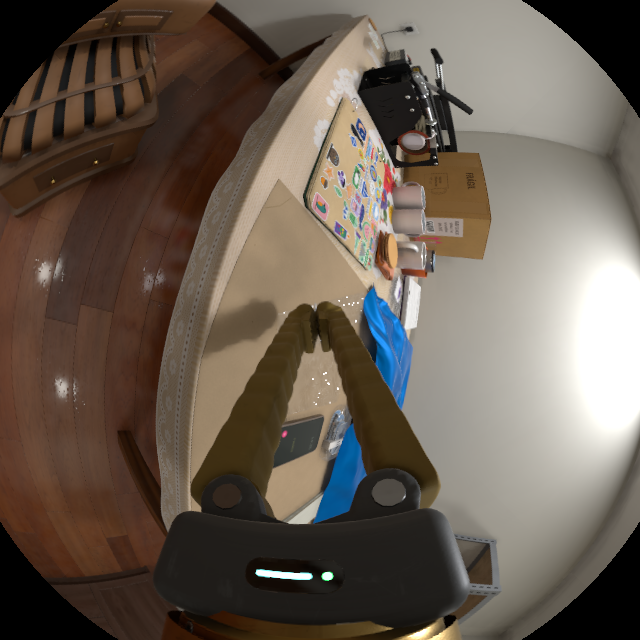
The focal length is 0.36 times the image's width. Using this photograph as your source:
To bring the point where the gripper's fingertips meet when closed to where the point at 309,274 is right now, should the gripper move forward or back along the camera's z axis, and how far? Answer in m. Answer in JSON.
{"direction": "forward", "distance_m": 0.084}

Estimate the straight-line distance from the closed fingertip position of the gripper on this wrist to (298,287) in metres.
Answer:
0.09

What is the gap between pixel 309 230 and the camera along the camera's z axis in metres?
0.30

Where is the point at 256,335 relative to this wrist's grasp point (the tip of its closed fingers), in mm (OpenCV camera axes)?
(-68, 14, 17)

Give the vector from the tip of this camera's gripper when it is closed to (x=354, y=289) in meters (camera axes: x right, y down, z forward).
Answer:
(0.072, -0.064, 0.212)

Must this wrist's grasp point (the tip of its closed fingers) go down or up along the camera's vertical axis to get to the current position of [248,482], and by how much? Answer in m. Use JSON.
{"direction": "down", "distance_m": 0.045}

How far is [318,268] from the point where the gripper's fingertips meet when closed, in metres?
0.13

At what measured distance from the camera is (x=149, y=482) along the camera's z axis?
43.8 centimetres

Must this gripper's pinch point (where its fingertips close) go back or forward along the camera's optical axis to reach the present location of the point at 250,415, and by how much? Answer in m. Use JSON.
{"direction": "back", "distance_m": 0.144}

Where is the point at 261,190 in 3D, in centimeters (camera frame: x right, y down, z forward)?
(-6.6, -14.5, 22.2)

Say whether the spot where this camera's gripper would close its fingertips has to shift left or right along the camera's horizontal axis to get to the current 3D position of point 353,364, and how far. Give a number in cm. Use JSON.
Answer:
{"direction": "right", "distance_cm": 2.2}

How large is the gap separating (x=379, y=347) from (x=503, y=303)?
82.7 cm

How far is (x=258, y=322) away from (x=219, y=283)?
0.07 meters

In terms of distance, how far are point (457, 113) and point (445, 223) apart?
126.0cm

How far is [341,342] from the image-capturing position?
15.0 centimetres

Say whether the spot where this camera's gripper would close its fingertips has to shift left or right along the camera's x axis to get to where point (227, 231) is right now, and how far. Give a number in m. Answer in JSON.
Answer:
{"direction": "left", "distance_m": 0.092}

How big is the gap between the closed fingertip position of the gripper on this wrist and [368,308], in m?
0.29

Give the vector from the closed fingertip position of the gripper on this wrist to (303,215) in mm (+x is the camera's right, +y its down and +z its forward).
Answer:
(-19, -145, 53)

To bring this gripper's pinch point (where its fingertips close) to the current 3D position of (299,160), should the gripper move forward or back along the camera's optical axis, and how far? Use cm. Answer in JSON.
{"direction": "forward", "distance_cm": 2.7}

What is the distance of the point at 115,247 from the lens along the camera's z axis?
0.56 meters
